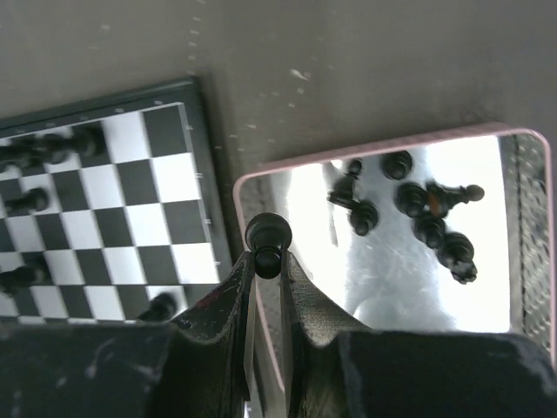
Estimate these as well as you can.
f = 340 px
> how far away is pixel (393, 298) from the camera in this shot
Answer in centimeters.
25.6 cm
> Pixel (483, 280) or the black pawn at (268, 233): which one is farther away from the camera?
pixel (483, 280)
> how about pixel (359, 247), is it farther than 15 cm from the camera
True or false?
true
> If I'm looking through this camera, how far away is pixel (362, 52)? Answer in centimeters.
22.0 cm
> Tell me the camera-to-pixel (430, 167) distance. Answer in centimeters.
22.5 cm
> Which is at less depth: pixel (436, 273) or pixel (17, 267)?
pixel (436, 273)
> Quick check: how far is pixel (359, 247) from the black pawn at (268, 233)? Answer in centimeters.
12.2 cm
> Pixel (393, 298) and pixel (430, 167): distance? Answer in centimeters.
10.0 cm
